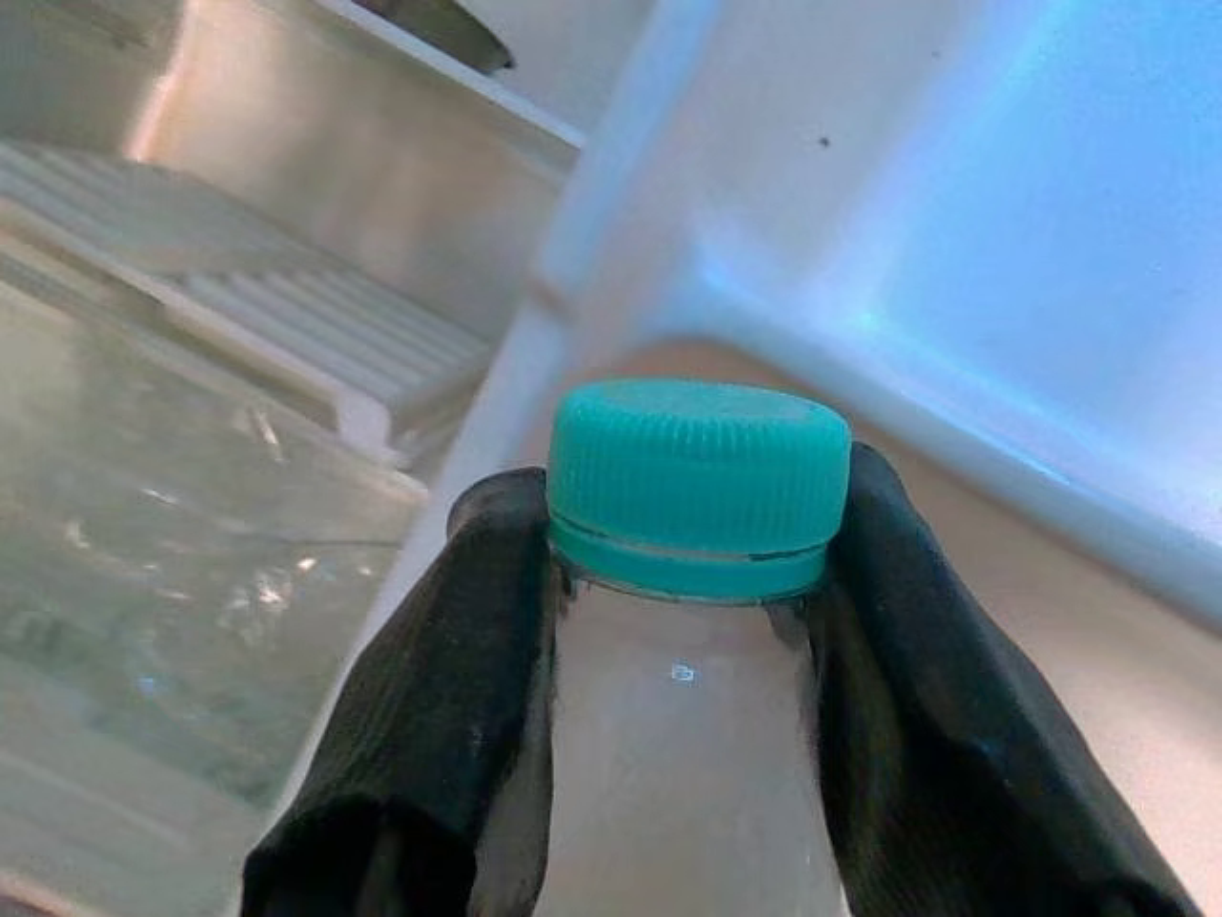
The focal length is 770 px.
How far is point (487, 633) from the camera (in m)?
0.064
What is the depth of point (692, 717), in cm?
7.9
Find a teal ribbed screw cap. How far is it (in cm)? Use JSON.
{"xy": [695, 490], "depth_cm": 6.8}
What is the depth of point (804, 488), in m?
0.070
